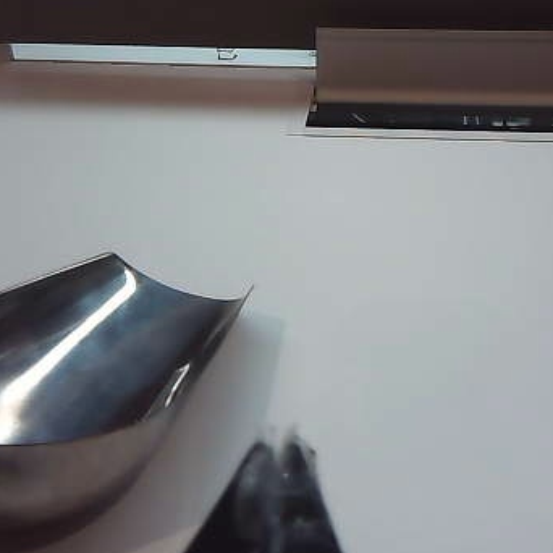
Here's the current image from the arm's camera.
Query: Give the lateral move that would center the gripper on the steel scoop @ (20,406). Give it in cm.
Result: 11.9 centimetres left
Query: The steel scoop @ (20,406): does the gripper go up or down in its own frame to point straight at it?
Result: down
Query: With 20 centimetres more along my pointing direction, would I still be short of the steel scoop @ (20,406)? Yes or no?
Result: no
